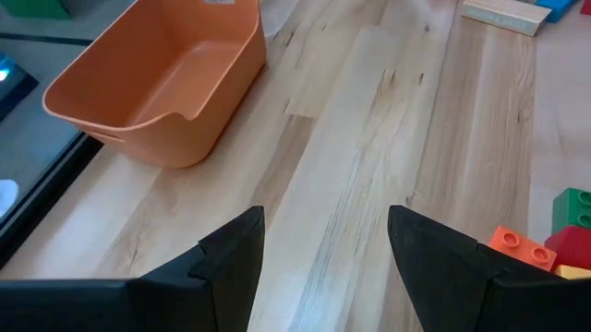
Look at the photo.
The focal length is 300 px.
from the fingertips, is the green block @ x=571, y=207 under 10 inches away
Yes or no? Yes.
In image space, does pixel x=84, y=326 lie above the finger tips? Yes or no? No.
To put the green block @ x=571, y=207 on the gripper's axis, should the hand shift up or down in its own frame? Down.
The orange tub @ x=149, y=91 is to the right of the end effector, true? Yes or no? No.
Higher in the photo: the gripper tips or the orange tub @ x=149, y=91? The orange tub @ x=149, y=91.
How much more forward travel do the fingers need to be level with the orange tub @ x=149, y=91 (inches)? 10.4 inches.
